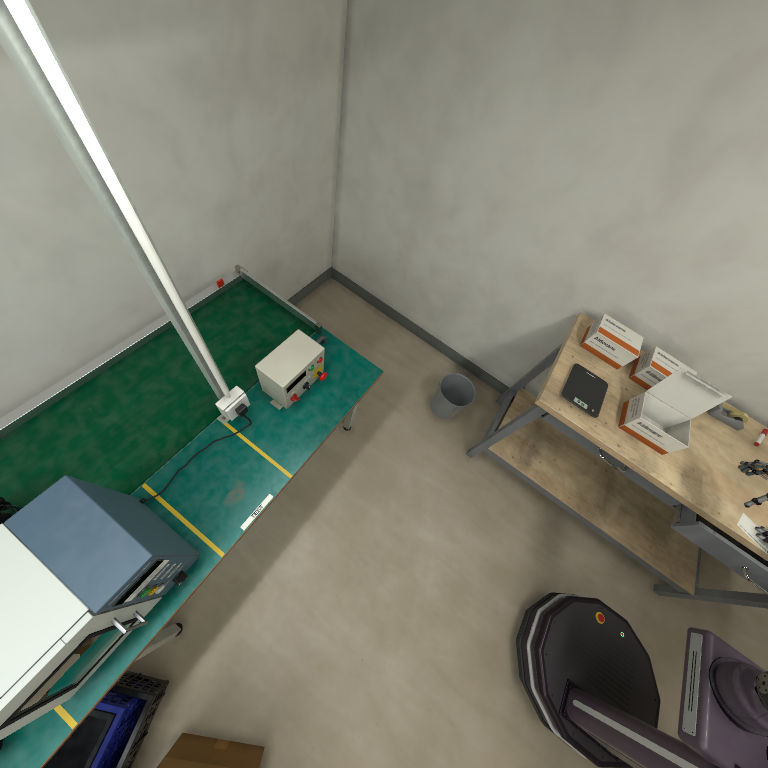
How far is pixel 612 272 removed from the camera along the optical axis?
1.442 metres

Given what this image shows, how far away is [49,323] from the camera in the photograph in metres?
1.122

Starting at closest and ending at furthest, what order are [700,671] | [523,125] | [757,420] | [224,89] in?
[700,671] < [224,89] < [523,125] < [757,420]

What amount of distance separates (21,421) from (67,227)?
648 millimetres

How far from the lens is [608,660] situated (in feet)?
4.891

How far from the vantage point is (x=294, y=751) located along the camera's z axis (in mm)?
1337

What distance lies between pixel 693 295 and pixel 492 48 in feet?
4.116

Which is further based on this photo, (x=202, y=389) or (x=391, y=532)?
(x=391, y=532)

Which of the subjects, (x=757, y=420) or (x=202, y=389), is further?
(x=757, y=420)

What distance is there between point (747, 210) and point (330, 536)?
2191 mm

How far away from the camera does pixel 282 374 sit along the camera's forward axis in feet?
3.611

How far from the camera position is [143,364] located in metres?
1.220

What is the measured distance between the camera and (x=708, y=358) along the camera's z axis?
1456 mm

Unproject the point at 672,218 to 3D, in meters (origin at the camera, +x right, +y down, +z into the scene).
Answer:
(1.094, -0.627, 1.205)

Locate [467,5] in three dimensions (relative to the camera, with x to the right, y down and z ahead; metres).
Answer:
(0.298, -1.349, 1.133)

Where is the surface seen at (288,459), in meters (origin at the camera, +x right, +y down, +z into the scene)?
(-0.347, 0.275, 1.157)

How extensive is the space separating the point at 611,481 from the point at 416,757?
5.651 feet

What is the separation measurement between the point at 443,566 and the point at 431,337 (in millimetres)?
1515

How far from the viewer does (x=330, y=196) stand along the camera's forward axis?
2.002 metres

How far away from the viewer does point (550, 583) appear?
1842mm

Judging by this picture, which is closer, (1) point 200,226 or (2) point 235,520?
(2) point 235,520

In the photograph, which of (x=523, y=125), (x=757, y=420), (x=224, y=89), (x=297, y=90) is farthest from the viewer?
(x=757, y=420)

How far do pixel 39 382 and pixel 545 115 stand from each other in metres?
2.183
